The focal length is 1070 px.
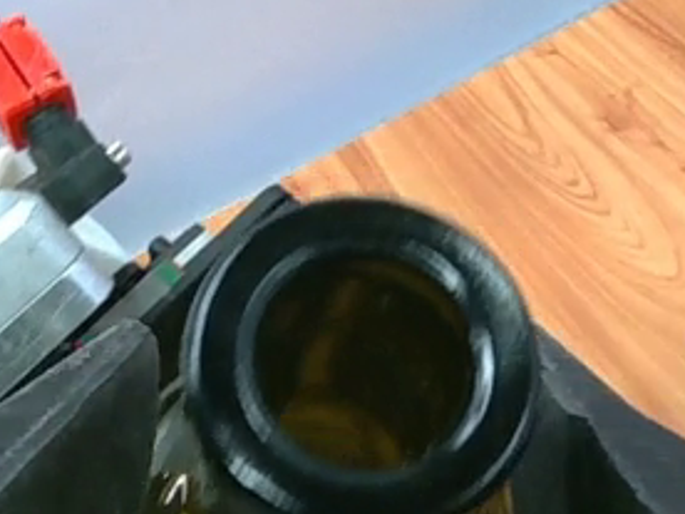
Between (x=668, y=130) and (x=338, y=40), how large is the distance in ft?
0.835

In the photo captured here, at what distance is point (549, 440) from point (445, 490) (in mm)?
17

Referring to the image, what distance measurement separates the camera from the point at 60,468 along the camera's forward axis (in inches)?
4.23

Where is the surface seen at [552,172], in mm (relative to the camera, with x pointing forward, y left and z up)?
(751, -149, 60)

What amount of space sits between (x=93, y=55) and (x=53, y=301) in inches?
22.55

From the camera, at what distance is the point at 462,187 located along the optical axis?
763 mm

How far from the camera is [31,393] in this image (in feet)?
0.381

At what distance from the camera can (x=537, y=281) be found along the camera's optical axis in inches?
27.54

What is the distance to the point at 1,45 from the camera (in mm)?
203

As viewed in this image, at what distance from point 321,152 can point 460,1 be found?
0.167m

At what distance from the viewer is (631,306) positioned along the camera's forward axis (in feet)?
2.196

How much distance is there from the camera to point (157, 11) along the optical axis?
732 mm

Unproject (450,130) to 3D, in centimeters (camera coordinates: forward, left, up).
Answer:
(80.0, -8.2, 9.6)

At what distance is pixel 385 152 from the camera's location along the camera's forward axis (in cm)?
80.2

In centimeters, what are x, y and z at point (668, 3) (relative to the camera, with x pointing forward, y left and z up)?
(82.4, -25.7, 19.9)

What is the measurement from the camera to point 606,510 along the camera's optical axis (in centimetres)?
8.9

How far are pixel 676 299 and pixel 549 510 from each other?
0.583 m
